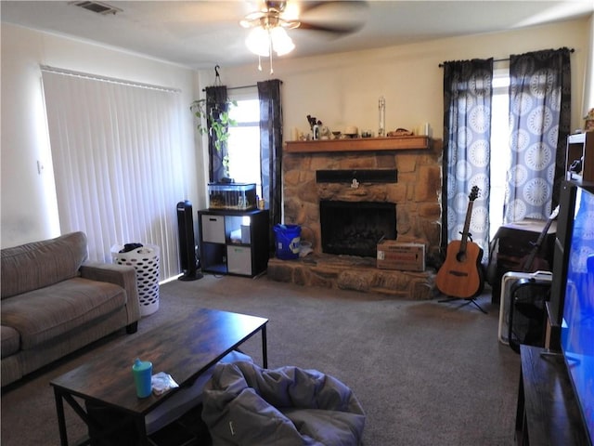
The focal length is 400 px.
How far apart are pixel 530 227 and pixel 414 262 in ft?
3.35

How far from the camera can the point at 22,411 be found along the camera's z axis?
87.2 inches

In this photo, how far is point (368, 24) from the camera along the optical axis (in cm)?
326

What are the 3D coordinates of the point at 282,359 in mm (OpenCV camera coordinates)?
(-97, 916, 2695)

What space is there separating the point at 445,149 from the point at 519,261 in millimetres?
1226

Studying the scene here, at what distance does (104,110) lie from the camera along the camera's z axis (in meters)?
3.79

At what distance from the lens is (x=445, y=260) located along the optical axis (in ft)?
12.3

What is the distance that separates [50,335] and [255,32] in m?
2.27

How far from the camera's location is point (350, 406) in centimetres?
193

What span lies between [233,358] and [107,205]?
2.36m

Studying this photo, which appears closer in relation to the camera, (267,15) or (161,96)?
(267,15)

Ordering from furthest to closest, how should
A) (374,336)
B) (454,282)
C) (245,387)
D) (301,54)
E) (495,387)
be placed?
(301,54) → (454,282) → (374,336) → (495,387) → (245,387)

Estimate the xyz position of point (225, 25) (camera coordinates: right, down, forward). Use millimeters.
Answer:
(-574, -1574, 3195)

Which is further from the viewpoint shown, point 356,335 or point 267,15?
point 356,335

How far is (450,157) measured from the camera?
12.6 feet

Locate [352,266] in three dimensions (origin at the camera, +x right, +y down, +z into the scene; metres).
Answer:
(0.56, 0.44, 4.07)

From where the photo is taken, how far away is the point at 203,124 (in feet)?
16.3

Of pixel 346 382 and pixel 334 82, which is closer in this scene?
pixel 346 382

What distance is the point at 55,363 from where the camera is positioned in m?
2.71

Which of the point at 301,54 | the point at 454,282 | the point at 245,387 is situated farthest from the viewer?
the point at 301,54

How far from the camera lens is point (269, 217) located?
473 cm

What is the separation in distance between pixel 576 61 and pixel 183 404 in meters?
3.91

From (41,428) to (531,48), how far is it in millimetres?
4478
